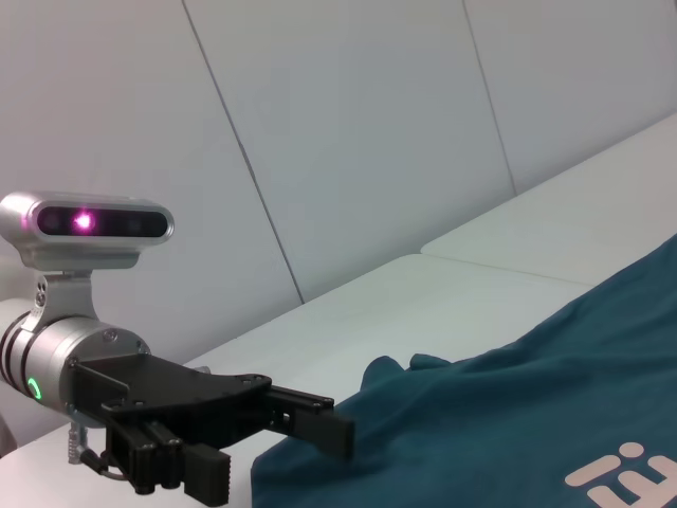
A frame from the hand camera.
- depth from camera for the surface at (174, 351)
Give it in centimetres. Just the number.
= 86
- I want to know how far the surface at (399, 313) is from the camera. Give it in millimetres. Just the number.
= 731
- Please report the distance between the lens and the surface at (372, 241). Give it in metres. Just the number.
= 0.95
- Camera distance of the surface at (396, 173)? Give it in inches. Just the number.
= 37
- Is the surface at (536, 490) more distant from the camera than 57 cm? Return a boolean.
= false
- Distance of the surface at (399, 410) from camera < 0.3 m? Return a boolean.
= false
